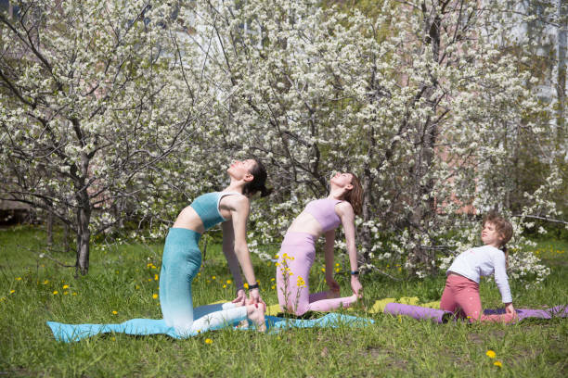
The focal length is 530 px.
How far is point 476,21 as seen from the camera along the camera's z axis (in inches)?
272

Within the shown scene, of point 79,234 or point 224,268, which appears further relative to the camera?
point 224,268

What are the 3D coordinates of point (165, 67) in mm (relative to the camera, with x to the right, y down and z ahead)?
(-1694, -1747, 7613)

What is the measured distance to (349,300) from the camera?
4820 mm

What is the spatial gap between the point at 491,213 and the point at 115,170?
4.06m

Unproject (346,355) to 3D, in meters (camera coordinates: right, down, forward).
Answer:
(0.42, 1.11, 3.55)

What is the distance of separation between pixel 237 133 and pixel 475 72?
2.98 metres

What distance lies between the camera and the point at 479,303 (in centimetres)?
457

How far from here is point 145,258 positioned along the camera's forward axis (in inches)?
356

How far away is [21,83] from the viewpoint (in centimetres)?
591

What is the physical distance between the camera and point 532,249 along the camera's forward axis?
12031 mm

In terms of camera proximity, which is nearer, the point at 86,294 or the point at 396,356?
the point at 396,356

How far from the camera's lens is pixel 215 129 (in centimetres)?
663

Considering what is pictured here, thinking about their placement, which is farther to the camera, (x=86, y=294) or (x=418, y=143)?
(x=418, y=143)

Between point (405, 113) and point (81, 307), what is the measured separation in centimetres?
410

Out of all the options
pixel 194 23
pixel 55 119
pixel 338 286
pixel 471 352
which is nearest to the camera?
pixel 471 352

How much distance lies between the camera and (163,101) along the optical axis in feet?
24.9

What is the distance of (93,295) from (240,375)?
2.95 meters

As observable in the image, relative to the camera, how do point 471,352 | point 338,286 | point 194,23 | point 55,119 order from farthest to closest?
point 194,23
point 55,119
point 338,286
point 471,352

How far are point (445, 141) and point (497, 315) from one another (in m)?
3.39

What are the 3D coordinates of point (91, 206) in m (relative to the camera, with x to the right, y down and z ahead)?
(-2.30, 0.20, 6.34)

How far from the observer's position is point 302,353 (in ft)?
11.6

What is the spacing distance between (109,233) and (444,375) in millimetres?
5165
